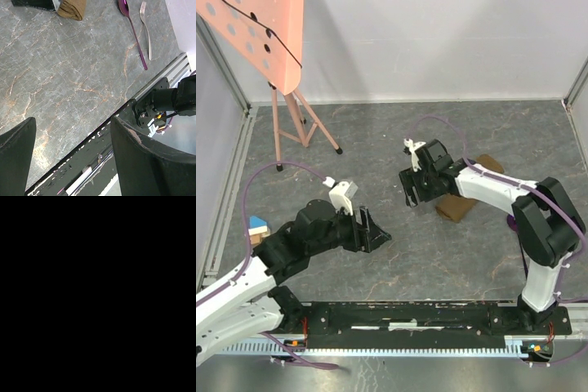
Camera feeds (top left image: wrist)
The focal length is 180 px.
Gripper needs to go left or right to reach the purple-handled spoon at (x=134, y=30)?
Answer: The answer is right.
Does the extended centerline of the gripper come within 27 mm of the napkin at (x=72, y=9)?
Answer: yes
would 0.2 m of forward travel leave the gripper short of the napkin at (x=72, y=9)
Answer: yes
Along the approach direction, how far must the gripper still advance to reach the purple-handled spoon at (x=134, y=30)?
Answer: I'd say 0.366 m.
